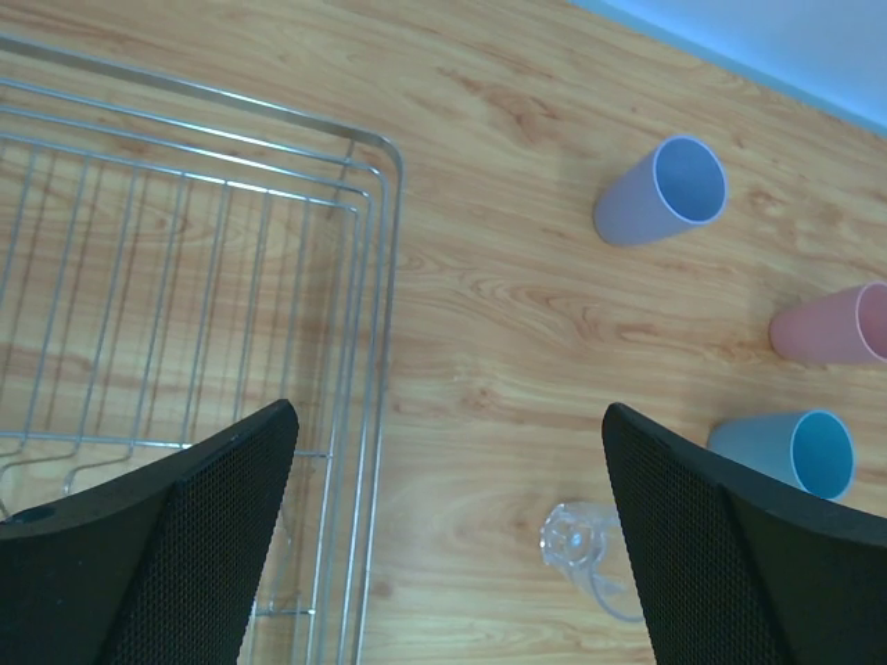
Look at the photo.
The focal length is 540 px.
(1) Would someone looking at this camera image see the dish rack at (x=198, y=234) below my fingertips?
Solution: No.
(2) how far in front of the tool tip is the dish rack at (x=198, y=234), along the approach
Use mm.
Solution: 244 millimeters or so.
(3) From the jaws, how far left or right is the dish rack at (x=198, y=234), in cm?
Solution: Just about 19.4 centimeters left.
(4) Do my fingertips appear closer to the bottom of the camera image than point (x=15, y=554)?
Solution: No.
